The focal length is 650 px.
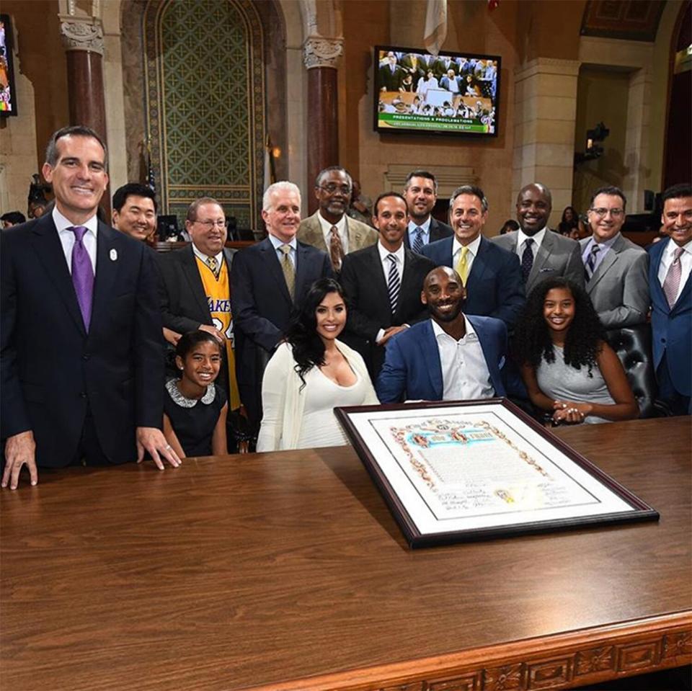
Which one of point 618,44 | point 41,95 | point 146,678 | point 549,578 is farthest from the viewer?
point 618,44

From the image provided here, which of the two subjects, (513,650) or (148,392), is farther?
(148,392)

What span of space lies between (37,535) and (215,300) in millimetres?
2215

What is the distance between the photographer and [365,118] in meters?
9.80

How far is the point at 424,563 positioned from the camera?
4.01ft

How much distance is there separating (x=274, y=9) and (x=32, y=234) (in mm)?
8614

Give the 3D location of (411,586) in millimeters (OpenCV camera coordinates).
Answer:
(115, 423, 1146)

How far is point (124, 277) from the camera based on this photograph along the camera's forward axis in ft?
6.61

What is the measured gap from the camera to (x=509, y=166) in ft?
35.1

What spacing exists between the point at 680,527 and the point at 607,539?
0.19 metres

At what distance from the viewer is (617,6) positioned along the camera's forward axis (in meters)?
10.4

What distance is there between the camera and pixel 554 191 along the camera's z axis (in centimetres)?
1038

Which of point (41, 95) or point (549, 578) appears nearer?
point (549, 578)

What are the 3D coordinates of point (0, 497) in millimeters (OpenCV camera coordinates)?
(-841, 370, 1585)

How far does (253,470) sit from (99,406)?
59cm

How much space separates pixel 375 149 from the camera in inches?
388

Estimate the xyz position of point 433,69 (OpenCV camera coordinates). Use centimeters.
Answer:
(128, -404, 954)

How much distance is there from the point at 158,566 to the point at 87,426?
3.09ft

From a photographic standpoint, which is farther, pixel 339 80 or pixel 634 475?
pixel 339 80

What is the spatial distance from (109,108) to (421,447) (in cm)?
848

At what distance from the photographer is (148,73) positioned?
359 inches

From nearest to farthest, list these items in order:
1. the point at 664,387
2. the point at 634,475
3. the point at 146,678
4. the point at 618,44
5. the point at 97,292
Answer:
the point at 146,678, the point at 634,475, the point at 97,292, the point at 664,387, the point at 618,44

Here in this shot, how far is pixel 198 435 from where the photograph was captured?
2.77 meters
